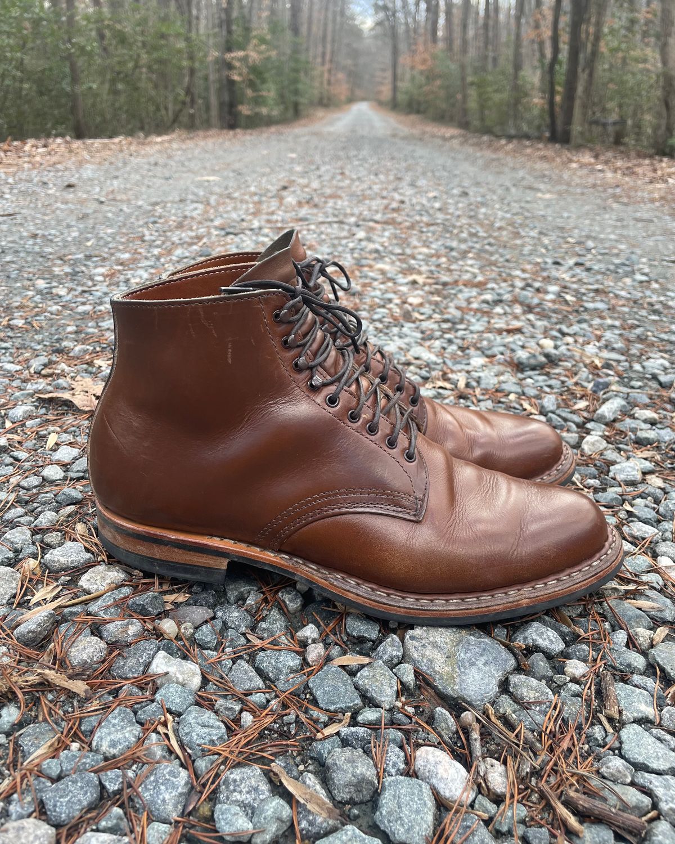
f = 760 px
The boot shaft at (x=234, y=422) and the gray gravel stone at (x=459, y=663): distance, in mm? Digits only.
173
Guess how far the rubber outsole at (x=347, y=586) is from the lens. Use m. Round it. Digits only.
0.41
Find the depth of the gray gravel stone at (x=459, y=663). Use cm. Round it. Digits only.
39
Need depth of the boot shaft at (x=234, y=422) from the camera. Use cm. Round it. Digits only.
41
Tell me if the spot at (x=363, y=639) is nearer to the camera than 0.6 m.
Yes
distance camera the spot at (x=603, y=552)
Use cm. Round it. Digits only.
42
